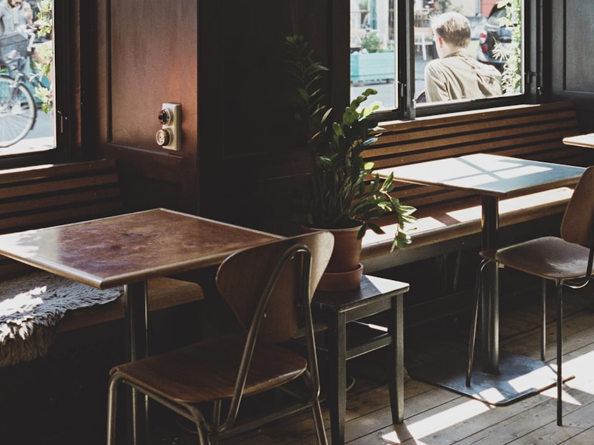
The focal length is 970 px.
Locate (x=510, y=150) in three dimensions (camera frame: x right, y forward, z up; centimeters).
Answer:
(132, 596, 45)

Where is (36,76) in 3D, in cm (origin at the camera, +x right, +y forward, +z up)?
(-113, 422, 63)

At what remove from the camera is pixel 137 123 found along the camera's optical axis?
423 cm

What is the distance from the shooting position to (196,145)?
12.8 feet

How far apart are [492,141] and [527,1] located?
1.18m

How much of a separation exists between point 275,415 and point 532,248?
1893 mm

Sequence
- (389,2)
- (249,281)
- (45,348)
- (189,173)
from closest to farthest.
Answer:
1. (249,281)
2. (45,348)
3. (189,173)
4. (389,2)

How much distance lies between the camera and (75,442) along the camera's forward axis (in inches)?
143

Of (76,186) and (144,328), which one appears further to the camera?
(76,186)

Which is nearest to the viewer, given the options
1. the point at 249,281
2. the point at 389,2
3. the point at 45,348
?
the point at 249,281

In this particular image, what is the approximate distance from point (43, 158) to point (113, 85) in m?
0.45

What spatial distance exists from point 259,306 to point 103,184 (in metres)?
1.76

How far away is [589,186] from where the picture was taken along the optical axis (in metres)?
3.83

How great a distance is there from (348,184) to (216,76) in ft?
2.30

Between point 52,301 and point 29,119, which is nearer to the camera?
point 52,301

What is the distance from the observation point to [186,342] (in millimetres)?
3984

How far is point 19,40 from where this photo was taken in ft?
13.6

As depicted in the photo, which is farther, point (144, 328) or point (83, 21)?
point (83, 21)

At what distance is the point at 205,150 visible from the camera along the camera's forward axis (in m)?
3.92

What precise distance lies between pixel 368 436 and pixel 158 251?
1.28 m

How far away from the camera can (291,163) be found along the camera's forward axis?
4285 millimetres

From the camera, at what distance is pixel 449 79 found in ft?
19.4

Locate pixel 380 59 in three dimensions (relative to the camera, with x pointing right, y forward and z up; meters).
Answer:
(0.47, 5.42, 0.92)
